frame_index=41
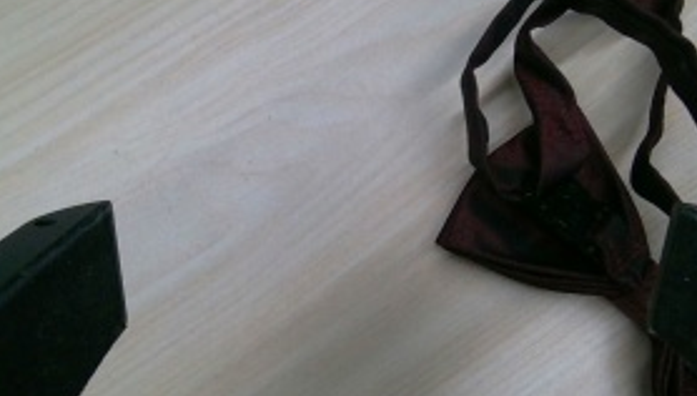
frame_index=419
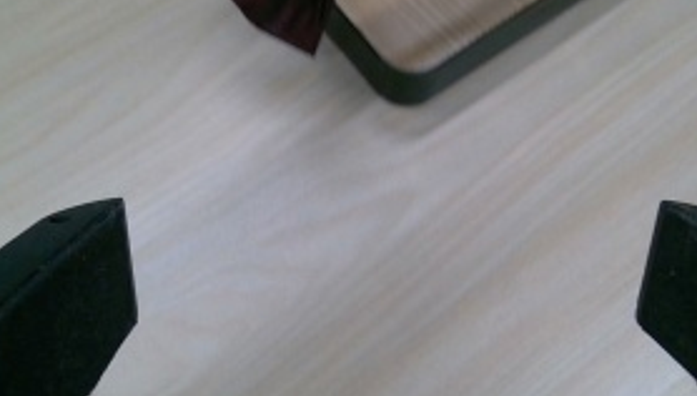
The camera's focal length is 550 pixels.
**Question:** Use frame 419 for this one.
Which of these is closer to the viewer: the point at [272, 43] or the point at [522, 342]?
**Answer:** the point at [522, 342]

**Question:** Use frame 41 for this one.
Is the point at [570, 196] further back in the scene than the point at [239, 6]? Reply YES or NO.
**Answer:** NO

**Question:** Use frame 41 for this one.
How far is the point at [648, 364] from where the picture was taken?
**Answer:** about 157 mm

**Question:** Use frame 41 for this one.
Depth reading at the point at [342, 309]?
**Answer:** about 165 mm

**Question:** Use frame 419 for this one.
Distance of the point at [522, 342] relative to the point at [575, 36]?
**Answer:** about 161 mm

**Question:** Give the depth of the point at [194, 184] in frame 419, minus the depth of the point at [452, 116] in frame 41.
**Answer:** 79 mm

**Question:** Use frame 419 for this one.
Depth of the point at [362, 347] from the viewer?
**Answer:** about 228 mm

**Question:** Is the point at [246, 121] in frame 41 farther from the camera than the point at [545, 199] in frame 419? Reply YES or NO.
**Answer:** NO

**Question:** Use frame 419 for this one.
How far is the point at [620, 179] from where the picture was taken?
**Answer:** about 255 mm

